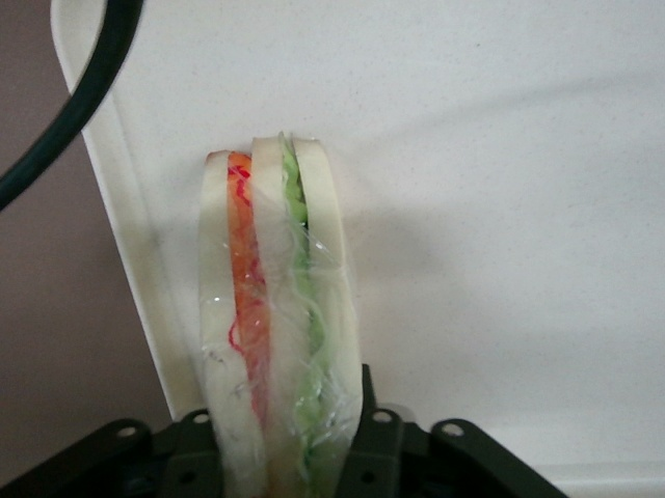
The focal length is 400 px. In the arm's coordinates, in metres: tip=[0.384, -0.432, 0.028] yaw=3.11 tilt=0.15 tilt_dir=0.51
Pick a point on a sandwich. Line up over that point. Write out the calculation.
Sandwich: pixel (278, 332)
Going straight down, the gripper lands at: (315, 354)
Error right in the image ≈ 0.003 m
Error up in the image ≈ 0.043 m
Image right, in the arm's axes = (cos(yaw), sin(yaw)) = (cos(3.11), sin(3.11)) = (-1.000, 0.032)
Image up, in the arm's axes = (-sin(yaw), cos(yaw)) = (-0.032, -1.000)
Move = error right · image right + error up · image up = 0.003 · (-1.000, 0.032) + 0.043 · (-0.032, -1.000) = (-0.004, -0.043) m
Goal = tip + move = (0.384, -0.432) + (-0.004, -0.043) = (0.380, -0.475) m
Distance to move = √((-0.004)² + (-0.043)²) = 0.043 m
Lined up before the move (within 0.02 m)? 0.043 ≥ 0.02, so no
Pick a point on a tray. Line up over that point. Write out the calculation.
Tray: pixel (499, 208)
Going straight down, the gripper lands at: (315, 354)
Error right in the image ≈ 0.076 m
Error up in the image ≈ 0.069 m
Image right, in the arm's axes = (cos(yaw), sin(yaw)) = (cos(3.11), sin(3.11)) = (-1.000, 0.032)
Image up, in the arm's axes = (-sin(yaw), cos(yaw)) = (-0.032, -1.000)
Move = error right · image right + error up · image up = 0.076 · (-1.000, 0.032) + 0.069 · (-0.032, -1.000) = (-0.078, -0.067) m
Goal = tip + move = (0.384, -0.432) + (-0.078, -0.067) = (0.306, -0.499) m
Distance to move = √((-0.078)² + (-0.067)²) = 0.103 m
Lined up before the move (within 0.02 m)? 0.103 ≥ 0.02, so no
